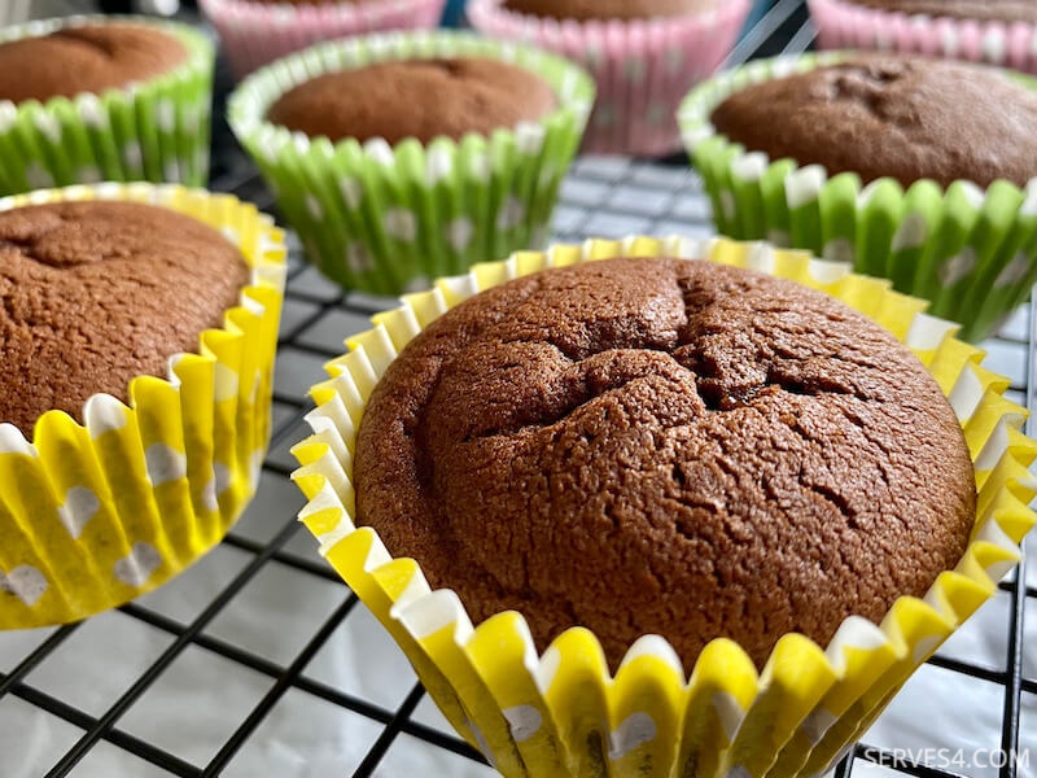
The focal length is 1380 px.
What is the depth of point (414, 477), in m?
0.138
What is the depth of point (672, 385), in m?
0.136
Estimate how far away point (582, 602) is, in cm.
12.7
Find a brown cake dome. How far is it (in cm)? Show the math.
Location: (665, 457)
Edge pixels: (359, 436), (971, 477)
Apparent size = sqrt((971 - 359)**2 + (477 - 436)**2) = 613 px
Real size ~ 5.9 cm
Distance from the camera = focal length * real size / apparent size = 1380 * 5.9 / 613 = 13.3 cm
